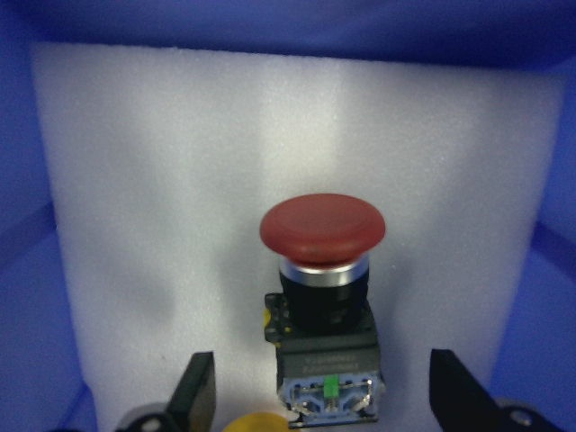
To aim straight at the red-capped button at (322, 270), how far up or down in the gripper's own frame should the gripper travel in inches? Approximately 1.8 inches up.
